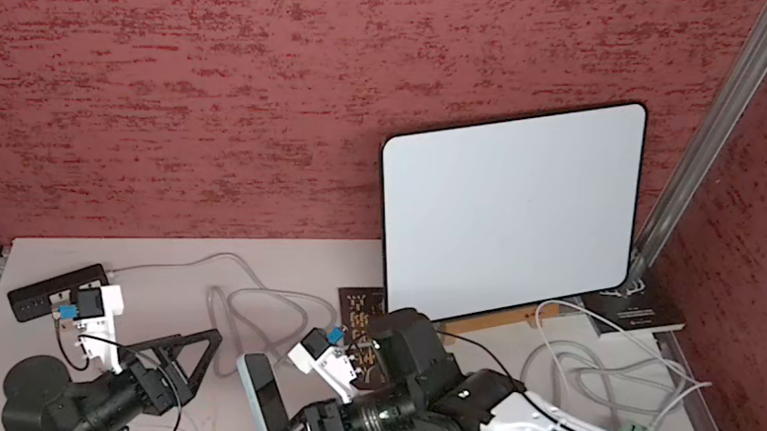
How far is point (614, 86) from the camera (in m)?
1.018
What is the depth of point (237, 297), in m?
1.168
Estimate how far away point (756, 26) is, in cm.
93.9
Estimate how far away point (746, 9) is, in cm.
93.1
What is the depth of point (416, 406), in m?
0.674
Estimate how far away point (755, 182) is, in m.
0.986
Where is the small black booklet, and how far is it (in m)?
(642, 305), 1.151 m
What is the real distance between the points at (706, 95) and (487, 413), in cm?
75.0
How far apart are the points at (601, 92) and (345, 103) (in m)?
0.381
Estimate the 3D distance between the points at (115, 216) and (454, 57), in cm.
62.5
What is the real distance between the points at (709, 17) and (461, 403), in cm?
71.7
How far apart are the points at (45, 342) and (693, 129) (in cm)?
108.6
